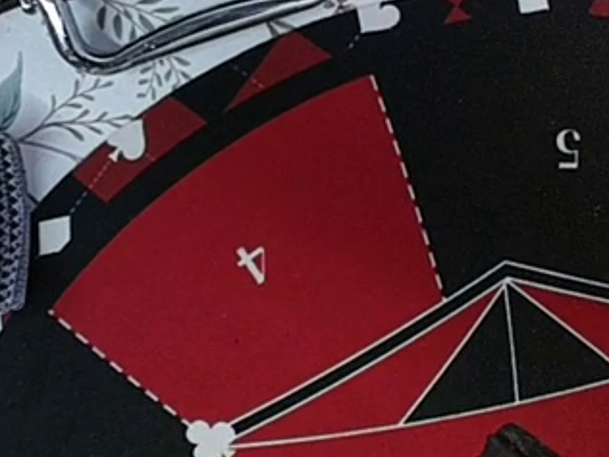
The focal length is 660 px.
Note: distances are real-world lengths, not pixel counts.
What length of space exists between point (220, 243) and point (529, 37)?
0.128 metres

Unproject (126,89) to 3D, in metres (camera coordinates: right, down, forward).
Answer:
(-0.061, -0.047, 0.216)

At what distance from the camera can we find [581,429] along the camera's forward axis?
213mm

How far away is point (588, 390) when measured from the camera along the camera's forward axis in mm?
213

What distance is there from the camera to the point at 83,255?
21.2cm

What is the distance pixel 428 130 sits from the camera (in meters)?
0.215

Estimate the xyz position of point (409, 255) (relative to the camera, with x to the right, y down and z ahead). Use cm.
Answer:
(3.4, 0.9, 21.4)

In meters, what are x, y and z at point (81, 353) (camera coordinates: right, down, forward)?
(-0.074, 0.044, 0.211)

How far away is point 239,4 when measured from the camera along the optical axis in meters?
0.210

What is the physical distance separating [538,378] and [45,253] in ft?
0.568

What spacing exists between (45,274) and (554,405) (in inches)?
7.08

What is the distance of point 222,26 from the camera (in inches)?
8.34

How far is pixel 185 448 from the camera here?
0.692ft

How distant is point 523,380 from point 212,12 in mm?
163

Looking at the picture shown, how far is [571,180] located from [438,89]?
2.21 inches

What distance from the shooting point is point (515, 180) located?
0.705ft

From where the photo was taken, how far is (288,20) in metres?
0.216

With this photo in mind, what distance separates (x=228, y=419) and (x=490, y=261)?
100mm
